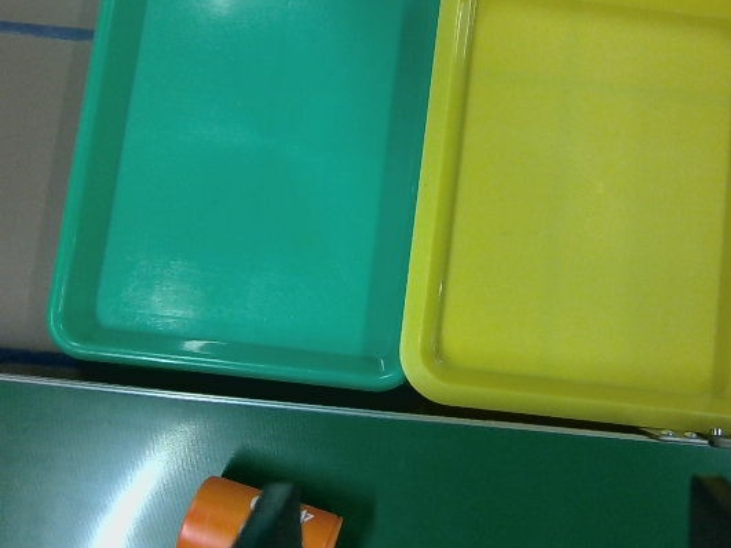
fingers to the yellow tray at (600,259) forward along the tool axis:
0.31 meters.
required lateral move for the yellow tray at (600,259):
Right.
